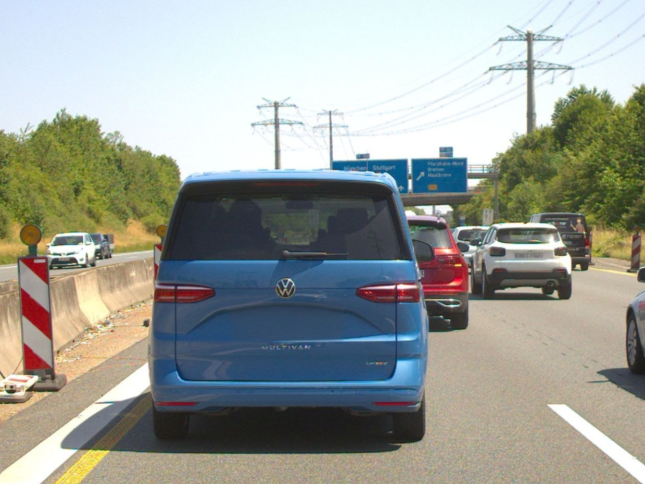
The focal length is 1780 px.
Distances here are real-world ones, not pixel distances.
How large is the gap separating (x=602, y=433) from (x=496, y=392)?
123 inches

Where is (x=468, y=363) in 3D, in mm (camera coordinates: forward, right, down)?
(19128, 1569, 1298)

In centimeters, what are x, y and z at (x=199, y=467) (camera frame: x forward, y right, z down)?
(1102, -76, 138)

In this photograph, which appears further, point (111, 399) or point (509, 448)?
point (111, 399)

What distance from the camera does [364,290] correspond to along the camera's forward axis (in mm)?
11520

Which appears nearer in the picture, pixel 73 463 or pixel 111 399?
pixel 73 463

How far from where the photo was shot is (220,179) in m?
11.9

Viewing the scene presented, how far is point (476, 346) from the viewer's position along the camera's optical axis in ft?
70.6

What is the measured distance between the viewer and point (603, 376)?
1764cm

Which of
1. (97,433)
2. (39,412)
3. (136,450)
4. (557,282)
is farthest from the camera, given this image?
(557,282)

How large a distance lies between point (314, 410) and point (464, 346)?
10250mm

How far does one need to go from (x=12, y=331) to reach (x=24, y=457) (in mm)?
5658

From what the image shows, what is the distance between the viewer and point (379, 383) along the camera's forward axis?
1156 centimetres

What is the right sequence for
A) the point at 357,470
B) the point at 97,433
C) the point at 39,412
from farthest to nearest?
the point at 39,412 > the point at 97,433 > the point at 357,470

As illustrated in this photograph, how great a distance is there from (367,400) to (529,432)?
195 centimetres

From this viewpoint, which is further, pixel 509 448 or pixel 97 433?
pixel 97 433

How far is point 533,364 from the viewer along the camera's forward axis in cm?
1910

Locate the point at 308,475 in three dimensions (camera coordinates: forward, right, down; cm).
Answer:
(1072, -9, 140)

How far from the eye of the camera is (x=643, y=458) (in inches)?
454

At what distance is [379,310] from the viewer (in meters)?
11.5

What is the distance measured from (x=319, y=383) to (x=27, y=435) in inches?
94.1

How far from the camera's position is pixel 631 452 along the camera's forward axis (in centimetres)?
1178

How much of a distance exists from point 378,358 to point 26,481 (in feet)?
8.11
